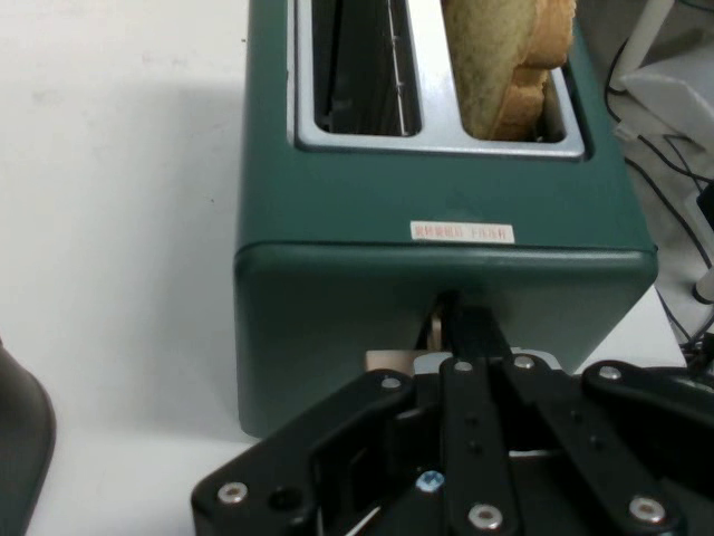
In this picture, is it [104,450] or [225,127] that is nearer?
[104,450]

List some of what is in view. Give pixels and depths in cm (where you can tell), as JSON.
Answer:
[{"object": "toaster", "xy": [334, 222], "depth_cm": 19.3}, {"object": "beige lever", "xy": [391, 362]}, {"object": "toast", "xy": [502, 57], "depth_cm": 23.9}]

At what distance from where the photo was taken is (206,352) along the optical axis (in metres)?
0.342

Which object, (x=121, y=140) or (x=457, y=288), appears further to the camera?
(x=121, y=140)

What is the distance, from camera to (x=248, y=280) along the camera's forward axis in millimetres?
192

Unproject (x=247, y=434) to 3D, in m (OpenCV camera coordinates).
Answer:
(-0.052, 0.080, 0.321)

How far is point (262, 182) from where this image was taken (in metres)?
0.200

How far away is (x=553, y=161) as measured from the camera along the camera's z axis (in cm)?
21.7

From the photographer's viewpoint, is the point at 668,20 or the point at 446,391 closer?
the point at 446,391

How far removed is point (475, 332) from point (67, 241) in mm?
269

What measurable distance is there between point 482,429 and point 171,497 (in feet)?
0.730

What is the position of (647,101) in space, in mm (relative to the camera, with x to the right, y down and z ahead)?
(536, -308, 1260)

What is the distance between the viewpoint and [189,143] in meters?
0.416

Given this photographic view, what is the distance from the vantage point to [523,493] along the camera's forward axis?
112mm

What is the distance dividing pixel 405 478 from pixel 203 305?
23.0 centimetres

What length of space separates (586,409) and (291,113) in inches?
5.32

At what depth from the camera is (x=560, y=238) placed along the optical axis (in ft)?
0.653

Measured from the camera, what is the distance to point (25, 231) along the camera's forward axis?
36.9cm
